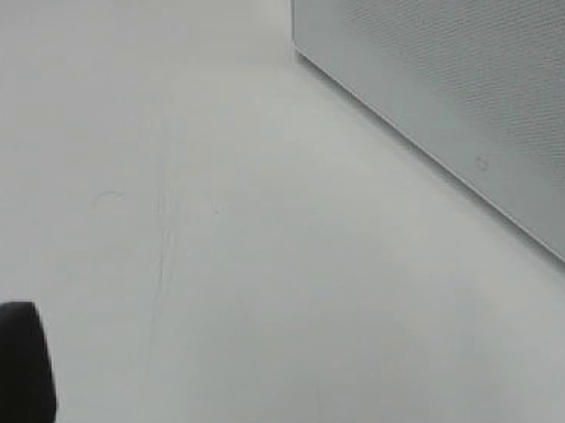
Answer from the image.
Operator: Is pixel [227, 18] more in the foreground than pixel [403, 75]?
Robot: no
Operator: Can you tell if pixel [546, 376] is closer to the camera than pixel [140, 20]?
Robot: yes
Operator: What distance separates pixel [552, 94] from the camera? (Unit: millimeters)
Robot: 352
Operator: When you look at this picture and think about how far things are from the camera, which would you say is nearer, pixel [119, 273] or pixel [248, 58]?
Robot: pixel [119, 273]
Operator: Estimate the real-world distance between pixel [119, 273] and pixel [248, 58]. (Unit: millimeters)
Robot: 195
